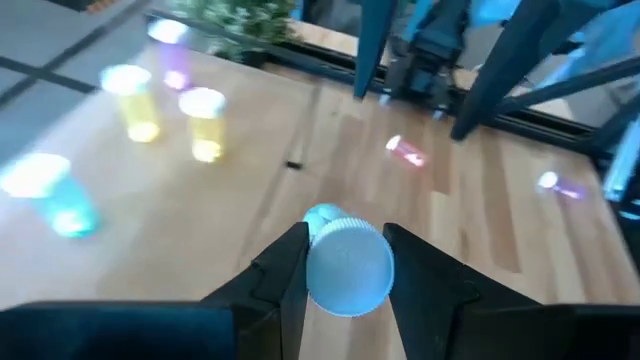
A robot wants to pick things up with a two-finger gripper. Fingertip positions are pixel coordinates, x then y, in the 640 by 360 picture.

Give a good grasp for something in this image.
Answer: [[175, 131], [237, 126]]

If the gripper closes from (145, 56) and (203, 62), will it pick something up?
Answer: Yes

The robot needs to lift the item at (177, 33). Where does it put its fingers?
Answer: [[164, 72], [189, 44]]

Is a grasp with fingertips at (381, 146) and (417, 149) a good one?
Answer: No

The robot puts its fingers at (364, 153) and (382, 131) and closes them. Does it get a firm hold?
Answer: No

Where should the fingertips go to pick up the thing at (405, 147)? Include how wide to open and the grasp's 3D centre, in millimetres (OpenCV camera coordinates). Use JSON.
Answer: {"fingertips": [[392, 160], [408, 137]], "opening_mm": 68, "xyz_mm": [131, -56, 538]}

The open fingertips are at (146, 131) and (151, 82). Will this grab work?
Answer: Yes

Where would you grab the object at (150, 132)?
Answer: [[105, 107], [165, 109]]

